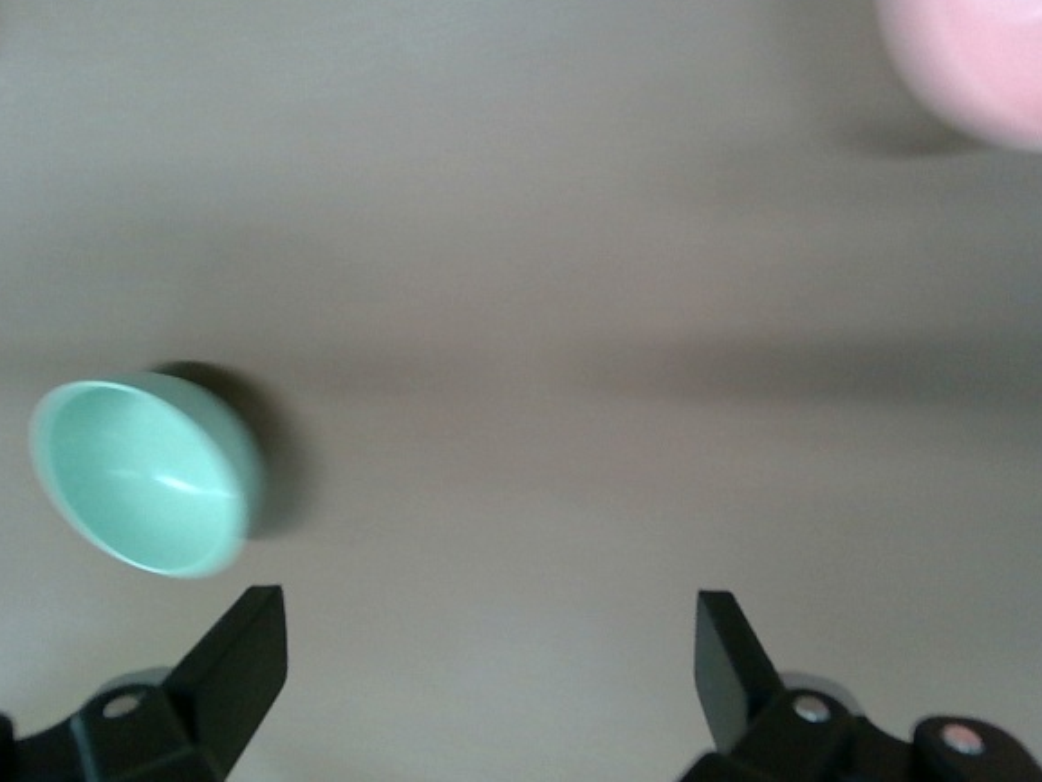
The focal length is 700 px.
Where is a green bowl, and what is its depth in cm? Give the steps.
Position in the image: (148, 461)
Edge pixels: (31, 430), (257, 505)
Size in the image = sqrt((257 - 31)^2 + (505 - 430)^2) = 238 px
Actual size: about 13.9 cm
Depth = focal length * actual size / size in the image = 700 * 13.9 / 238 = 40.9 cm
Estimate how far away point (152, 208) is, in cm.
40.0
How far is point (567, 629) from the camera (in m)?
0.453
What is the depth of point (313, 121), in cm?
35.9
